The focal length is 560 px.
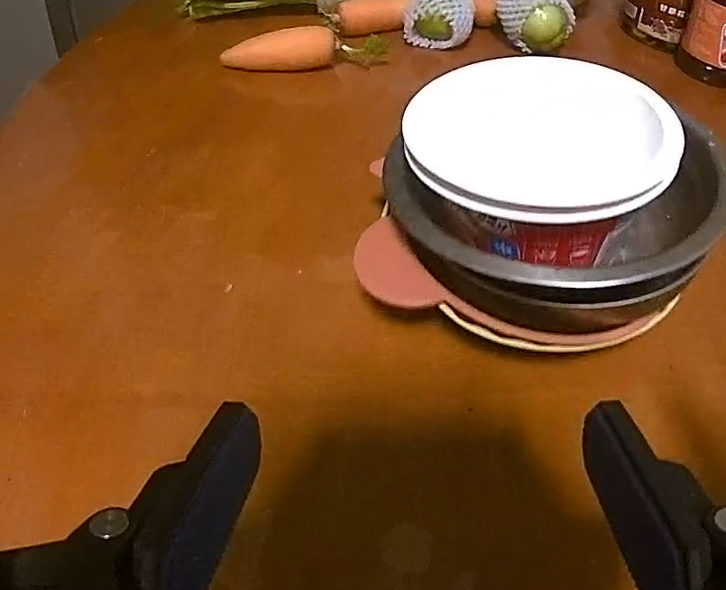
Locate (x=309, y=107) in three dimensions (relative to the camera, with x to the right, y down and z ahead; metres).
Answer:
(-0.038, -0.125, 0.357)

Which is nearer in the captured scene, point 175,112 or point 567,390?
point 567,390

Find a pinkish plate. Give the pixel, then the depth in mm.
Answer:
[382, 266], 213 mm

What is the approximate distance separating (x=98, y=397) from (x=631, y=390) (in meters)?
0.225

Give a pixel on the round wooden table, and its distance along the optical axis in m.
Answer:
[143, 266], 0.263 m

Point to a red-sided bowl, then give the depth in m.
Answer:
(545, 250), 0.178 m

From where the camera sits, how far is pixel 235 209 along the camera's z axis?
28.9 centimetres

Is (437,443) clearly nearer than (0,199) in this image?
Yes

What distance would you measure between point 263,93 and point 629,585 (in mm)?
363

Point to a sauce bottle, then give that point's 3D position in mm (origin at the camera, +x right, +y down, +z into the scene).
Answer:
(716, 32), at (300, -226, 366)

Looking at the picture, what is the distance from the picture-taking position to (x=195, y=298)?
249 mm

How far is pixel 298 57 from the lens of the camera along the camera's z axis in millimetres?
377

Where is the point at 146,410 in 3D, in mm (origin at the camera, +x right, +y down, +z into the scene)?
(-89, 47, 211)

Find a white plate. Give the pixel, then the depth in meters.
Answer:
[542,133], 0.192 meters

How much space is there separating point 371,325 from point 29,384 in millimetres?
160

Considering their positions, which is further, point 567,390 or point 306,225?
point 306,225

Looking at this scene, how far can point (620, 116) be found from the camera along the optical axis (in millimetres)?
193

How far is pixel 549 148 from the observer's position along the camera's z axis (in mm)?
185

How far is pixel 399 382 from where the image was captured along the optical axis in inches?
8.64

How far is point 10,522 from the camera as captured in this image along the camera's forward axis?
0.175 meters

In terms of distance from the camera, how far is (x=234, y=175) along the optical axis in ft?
1.011

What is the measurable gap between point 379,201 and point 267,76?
0.171 m
